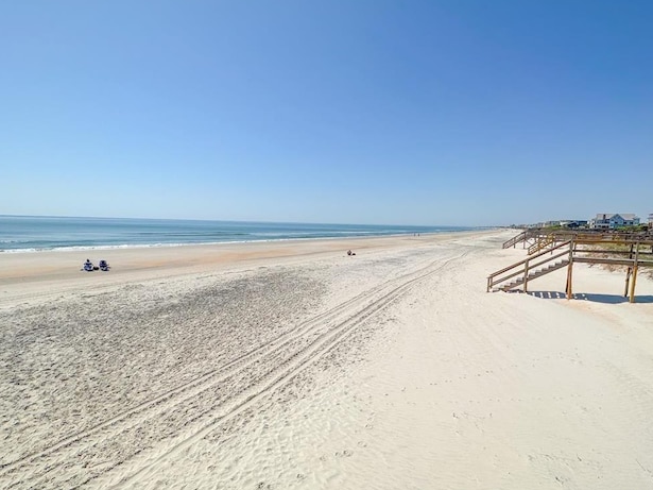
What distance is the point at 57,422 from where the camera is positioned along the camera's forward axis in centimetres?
488

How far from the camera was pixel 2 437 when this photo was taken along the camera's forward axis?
457cm

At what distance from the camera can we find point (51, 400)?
5480mm

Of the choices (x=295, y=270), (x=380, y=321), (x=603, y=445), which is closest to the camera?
(x=603, y=445)

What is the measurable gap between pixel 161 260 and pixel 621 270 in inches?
1244

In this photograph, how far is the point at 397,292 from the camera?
13634 millimetres

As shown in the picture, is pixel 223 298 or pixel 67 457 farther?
pixel 223 298

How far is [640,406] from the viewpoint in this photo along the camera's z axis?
5173mm

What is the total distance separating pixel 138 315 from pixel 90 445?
6.61 metres

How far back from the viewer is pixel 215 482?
3714 millimetres

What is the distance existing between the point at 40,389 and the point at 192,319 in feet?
13.9

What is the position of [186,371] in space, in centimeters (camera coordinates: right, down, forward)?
(-305, 277, 653)

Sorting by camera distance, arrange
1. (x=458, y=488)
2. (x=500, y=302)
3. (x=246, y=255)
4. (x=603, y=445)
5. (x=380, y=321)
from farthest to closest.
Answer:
(x=246, y=255) → (x=500, y=302) → (x=380, y=321) → (x=603, y=445) → (x=458, y=488)

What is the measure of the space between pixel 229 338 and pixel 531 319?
9579 mm

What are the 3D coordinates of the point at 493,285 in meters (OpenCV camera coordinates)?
(7.94, 1.95, 14.06)

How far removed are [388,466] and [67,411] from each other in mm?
5390

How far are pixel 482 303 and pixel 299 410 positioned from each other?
9.36 metres

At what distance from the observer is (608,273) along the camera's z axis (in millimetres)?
17447

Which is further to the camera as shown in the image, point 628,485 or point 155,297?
point 155,297

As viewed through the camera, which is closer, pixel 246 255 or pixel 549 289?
pixel 549 289

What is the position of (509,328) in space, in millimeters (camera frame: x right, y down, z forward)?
(5536, 2563, 8926)

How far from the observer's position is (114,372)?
646cm

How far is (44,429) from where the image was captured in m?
4.72
